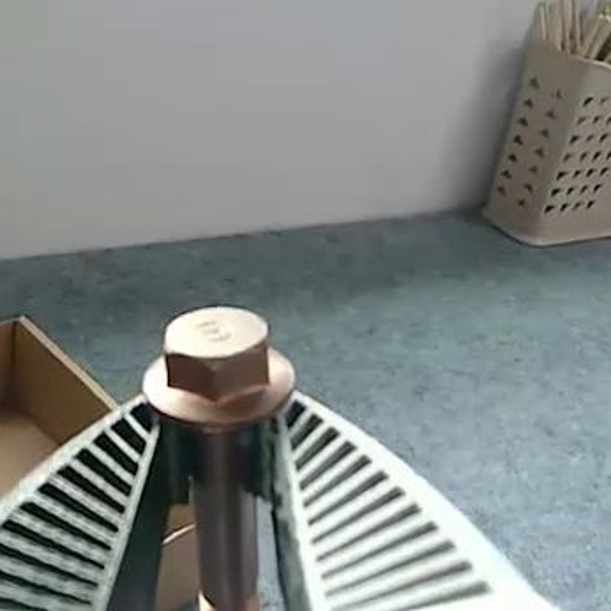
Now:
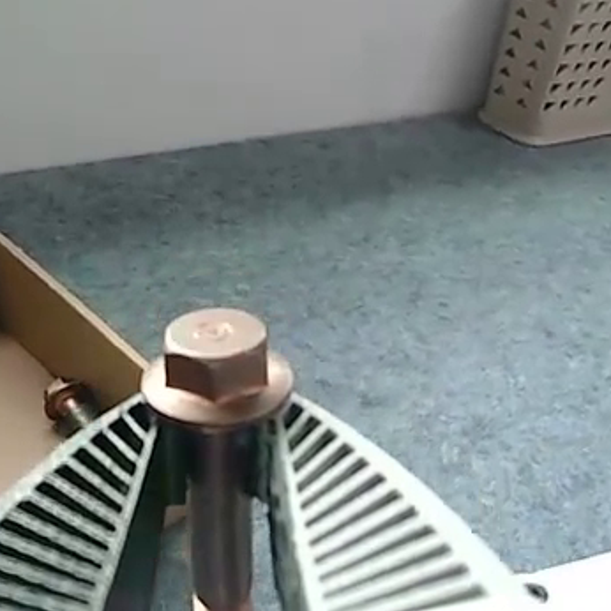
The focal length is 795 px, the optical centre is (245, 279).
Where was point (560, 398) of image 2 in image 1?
[561, 495]
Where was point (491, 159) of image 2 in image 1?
[494, 258]
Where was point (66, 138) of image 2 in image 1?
[87, 226]
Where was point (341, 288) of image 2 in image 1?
[348, 379]
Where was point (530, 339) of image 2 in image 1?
[532, 436]
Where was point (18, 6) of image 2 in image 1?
[52, 104]
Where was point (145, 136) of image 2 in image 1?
[163, 226]
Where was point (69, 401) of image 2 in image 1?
hidden
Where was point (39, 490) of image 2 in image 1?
on the gripper
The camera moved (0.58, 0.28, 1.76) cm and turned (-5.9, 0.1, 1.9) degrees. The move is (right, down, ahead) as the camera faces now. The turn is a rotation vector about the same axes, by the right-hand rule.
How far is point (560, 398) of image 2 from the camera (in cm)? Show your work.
Same point in image 1: (561, 495)
Lens distortion: small
Without the rotation = (561, 495) rotated by (5.9, -0.1, -1.9) degrees = (558, 399)
Shift in x = 558 - 560 = -2 px, too small to triangulate
Estimated depth ≈ 39.8 cm
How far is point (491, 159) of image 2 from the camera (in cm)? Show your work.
Same point in image 1: (494, 258)
Lens distortion: small
Without the rotation = (494, 258) rotated by (5.9, -0.1, -1.9) degrees = (492, 167)
Shift in y = 167 - 159 = 8 px, too small to triangulate
Estimated depth ≈ 61.4 cm
